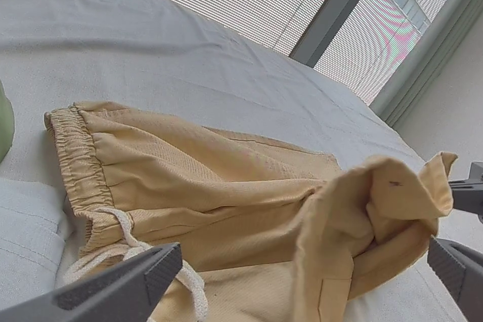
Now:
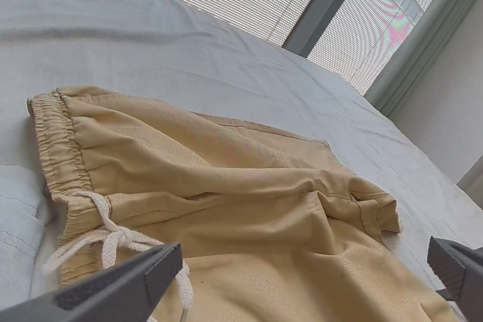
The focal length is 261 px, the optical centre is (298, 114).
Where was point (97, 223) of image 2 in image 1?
[118, 238]
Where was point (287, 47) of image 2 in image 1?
[294, 57]
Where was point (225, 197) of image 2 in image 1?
[239, 212]
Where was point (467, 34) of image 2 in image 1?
[473, 45]
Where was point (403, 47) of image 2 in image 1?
[409, 57]
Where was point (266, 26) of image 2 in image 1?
[271, 33]
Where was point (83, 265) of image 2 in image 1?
hidden
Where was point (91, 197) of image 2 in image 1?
[114, 214]
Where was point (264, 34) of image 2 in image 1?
[270, 41]
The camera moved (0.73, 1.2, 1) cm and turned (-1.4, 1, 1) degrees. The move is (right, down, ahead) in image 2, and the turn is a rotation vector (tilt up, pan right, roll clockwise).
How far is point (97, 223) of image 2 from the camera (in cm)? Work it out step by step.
Match in image 1: (118, 238)
Lens distortion: too large to triangulate
Depth ~ 12.9 cm
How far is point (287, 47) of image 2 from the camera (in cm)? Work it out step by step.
Match in image 1: (294, 57)
Lens distortion: small
Without the rotation = (294, 57) rotated by (1.4, -1, -1) degrees = (288, 50)
Shift in y = 50 - 47 = 3 px, too small to triangulate
Depth ~ 142.7 cm
